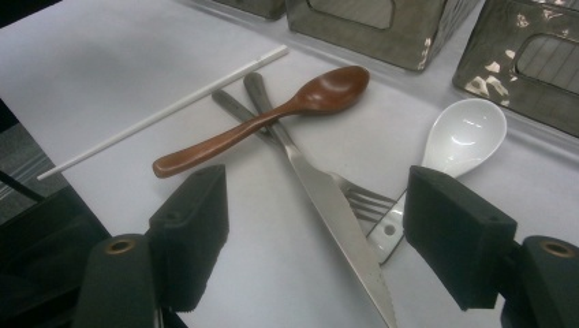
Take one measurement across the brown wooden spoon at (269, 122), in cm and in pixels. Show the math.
Real size ≈ 17.7 cm
Edge pixels: (161, 177), (368, 74)
Size in pixels = √((368 − 161)² + (177 − 74)²) = 231 px
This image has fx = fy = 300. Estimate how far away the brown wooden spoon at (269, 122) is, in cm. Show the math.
Distance from the camera = focal length × real size / size in pixels = 300 × 17.7 / 231 = 23.0 cm
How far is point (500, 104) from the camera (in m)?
0.222
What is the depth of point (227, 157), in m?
0.232
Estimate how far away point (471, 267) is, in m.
0.071
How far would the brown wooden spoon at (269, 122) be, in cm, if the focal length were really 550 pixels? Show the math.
Distance from the camera = focal length × real size / size in pixels = 550 × 17.7 / 231 = 42.1 cm
